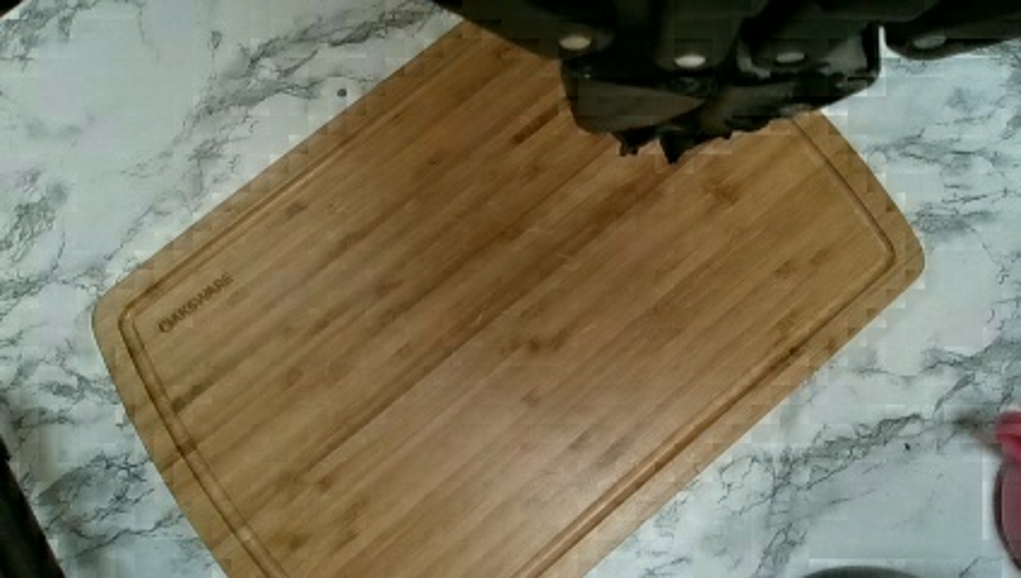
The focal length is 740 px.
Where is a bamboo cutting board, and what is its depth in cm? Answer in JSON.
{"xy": [506, 335], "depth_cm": 41.9}
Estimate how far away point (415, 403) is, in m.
0.413
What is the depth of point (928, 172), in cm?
44.8
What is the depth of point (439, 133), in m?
0.448
